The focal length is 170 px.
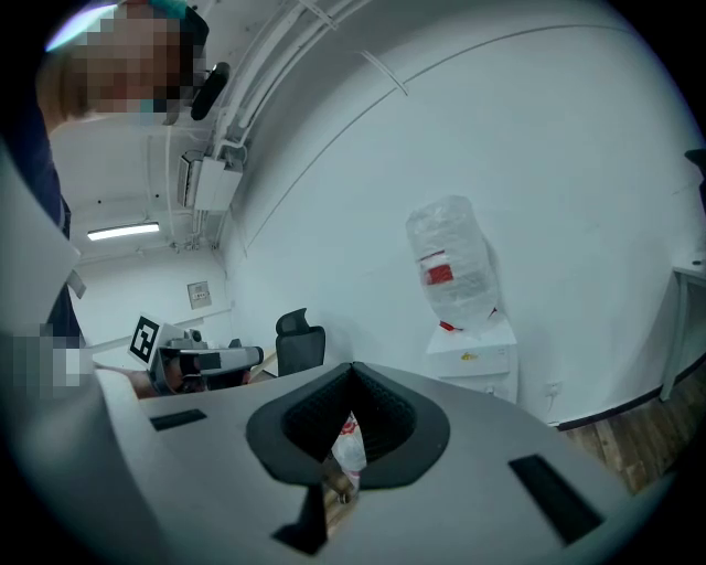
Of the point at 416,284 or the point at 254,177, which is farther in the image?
the point at 254,177

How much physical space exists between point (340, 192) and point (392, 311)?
0.810 m

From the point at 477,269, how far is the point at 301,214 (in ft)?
4.114

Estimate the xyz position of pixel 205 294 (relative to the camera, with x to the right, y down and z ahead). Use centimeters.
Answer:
(-315.7, 25.9, 287.7)

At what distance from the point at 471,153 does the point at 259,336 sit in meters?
2.890

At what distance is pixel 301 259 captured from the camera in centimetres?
134.0

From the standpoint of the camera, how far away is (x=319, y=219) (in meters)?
1.151

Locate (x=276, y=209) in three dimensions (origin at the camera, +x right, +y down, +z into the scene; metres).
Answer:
(-0.759, -0.720, 1.484)

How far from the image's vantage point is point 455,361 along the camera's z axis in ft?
1.530

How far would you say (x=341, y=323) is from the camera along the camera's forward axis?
3.817 feet

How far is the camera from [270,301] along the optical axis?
1.827 metres

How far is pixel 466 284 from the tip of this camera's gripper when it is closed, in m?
0.485

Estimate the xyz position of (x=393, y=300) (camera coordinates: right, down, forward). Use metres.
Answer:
(0.219, 0.102, 0.892)

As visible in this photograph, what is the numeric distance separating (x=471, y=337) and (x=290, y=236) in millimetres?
1451

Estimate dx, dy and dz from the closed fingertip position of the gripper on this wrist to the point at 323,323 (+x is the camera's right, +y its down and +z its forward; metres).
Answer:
(-0.227, 0.280, 1.180)

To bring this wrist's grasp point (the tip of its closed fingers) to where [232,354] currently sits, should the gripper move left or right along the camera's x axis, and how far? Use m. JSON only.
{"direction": "left", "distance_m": 0.138}

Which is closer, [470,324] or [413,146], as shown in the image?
[470,324]

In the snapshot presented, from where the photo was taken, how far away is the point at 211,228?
2569 millimetres

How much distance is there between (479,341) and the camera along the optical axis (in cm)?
43.8

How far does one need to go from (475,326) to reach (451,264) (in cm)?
23.6

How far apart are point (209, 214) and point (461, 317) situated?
11.561 feet

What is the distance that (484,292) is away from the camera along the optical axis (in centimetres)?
43.7

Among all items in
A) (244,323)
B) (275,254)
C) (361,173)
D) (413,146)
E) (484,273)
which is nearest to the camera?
(484,273)

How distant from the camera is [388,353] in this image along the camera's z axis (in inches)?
37.32

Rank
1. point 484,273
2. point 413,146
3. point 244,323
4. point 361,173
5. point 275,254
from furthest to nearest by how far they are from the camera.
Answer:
point 244,323, point 275,254, point 361,173, point 413,146, point 484,273

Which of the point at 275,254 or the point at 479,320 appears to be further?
the point at 275,254

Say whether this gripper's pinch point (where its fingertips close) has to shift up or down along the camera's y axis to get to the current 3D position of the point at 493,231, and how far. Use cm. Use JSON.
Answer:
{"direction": "up", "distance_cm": 26.4}
